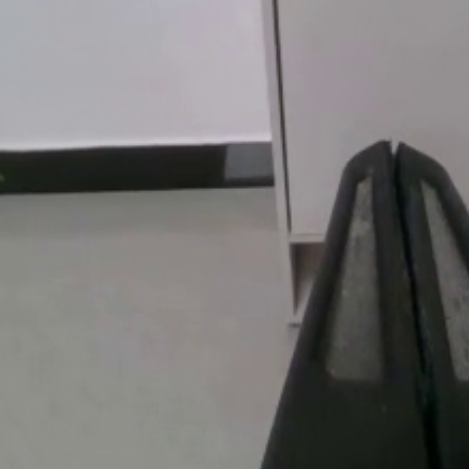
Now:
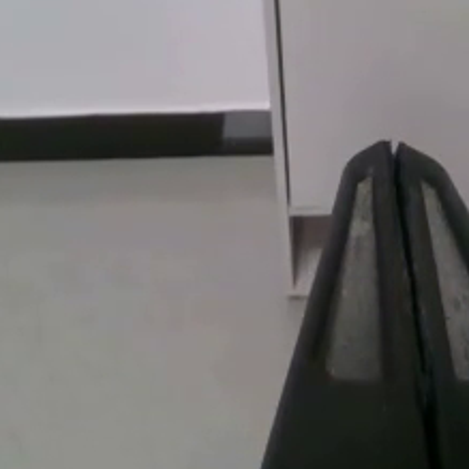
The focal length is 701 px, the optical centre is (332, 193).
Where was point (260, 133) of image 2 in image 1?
[261, 166]
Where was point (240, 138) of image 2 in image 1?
[242, 170]
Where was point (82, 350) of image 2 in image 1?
[84, 378]
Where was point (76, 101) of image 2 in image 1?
[80, 134]
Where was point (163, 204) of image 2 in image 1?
[166, 234]
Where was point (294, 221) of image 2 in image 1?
[294, 248]
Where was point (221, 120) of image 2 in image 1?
[223, 152]
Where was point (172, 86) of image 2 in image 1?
[175, 119]
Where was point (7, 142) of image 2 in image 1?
[13, 174]
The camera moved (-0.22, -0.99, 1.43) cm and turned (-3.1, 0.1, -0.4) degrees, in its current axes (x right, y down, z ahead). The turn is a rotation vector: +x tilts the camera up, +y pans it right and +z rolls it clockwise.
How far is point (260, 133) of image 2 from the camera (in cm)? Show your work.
Same point in image 1: (261, 166)
Lens distortion: small
Corrected for the turn = (261, 166) rotated by (3.1, -0.1, 0.4) degrees = (260, 127)
Shift in y = 127 - 133 = -6 px, too small to triangulate
Depth by eye ≈ 87.1 cm
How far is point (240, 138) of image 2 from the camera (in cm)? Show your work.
Same point in image 1: (242, 170)
Lens distortion: small
Corrected for the turn = (242, 170) rotated by (3.1, -0.1, 0.4) degrees = (241, 131)
Shift in y = 131 - 138 = -7 px, too small to triangulate
Depth by eye ≈ 87.4 cm
